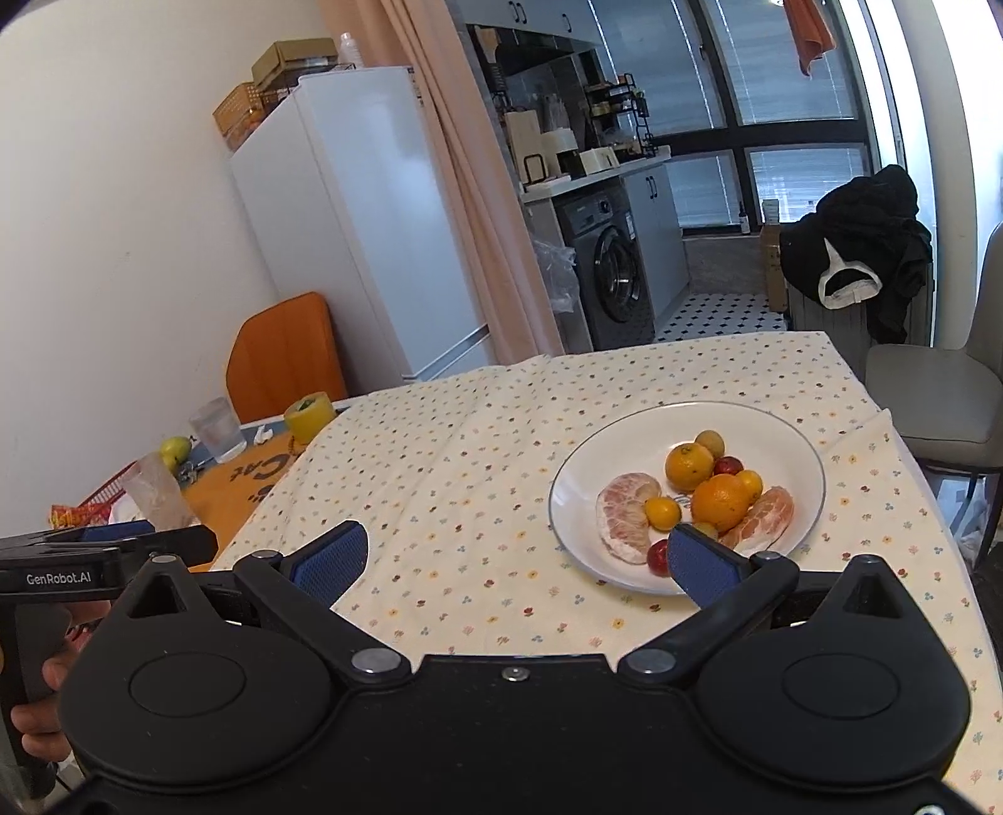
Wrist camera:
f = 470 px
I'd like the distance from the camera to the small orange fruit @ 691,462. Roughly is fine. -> 34 centimeters
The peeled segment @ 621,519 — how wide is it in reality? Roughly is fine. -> 4 centimeters
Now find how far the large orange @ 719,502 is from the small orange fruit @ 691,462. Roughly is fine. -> 6 centimeters
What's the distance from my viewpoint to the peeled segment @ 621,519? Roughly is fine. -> 33 centimeters
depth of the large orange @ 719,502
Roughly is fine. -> 29 centimeters
